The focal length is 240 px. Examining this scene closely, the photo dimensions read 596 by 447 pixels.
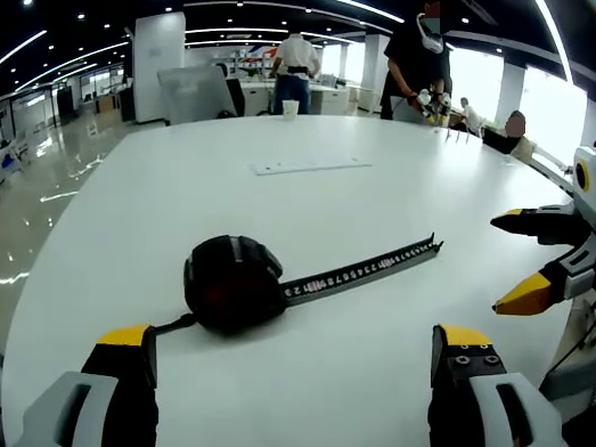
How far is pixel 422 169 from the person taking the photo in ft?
2.030

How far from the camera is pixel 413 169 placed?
1.989 ft

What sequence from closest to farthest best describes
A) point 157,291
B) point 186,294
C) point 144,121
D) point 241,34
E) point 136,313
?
point 186,294 → point 136,313 → point 157,291 → point 144,121 → point 241,34

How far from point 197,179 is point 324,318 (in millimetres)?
381

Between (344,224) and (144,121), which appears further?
(144,121)

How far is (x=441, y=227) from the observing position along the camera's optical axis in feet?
1.254

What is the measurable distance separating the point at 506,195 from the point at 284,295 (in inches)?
30.51

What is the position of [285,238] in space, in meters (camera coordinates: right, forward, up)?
(-0.017, 0.333, -0.021)

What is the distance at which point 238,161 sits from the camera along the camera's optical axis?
550 mm

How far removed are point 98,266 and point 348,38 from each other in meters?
6.893

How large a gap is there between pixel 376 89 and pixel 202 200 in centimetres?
604.4

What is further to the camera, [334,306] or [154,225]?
[154,225]

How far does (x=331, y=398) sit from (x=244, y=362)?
3.31 inches

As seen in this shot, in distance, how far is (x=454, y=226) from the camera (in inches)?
15.29

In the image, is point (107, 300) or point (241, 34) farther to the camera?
point (241, 34)

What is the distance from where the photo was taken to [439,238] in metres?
0.354

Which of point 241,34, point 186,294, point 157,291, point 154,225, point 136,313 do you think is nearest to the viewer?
point 186,294

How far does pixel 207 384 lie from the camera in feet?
0.544

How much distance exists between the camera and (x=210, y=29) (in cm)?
429.0

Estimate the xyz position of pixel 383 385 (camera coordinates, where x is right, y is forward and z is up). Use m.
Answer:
(0.077, 0.172, -0.149)

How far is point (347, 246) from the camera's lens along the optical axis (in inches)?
12.90

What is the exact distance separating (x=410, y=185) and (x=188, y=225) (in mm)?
474

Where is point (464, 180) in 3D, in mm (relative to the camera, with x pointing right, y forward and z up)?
(503, 591, 124)
